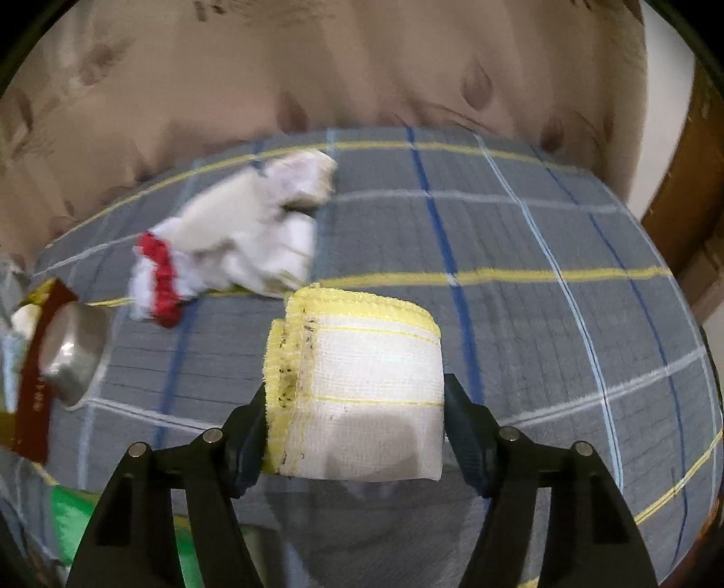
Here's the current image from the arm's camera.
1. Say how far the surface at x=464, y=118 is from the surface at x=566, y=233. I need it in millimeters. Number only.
232
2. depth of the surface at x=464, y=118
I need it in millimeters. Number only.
320
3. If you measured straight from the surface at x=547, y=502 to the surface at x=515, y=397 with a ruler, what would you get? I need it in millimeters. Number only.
73
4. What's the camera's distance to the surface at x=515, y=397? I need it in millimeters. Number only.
145
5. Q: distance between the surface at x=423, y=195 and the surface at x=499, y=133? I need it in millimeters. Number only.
235
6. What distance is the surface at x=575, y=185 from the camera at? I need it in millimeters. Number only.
276
